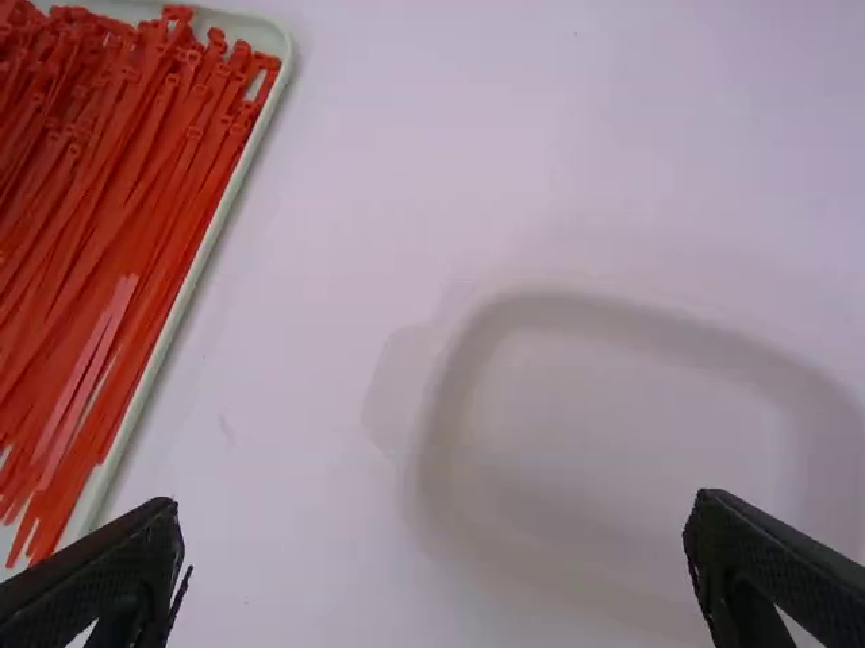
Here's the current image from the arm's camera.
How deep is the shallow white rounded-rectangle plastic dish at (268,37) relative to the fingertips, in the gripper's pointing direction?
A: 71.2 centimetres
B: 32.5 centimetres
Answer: B
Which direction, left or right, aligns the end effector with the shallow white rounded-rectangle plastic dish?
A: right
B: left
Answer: B
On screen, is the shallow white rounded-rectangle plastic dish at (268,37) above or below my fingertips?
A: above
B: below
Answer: A
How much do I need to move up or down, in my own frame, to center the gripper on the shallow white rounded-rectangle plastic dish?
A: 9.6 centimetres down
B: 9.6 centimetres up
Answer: B
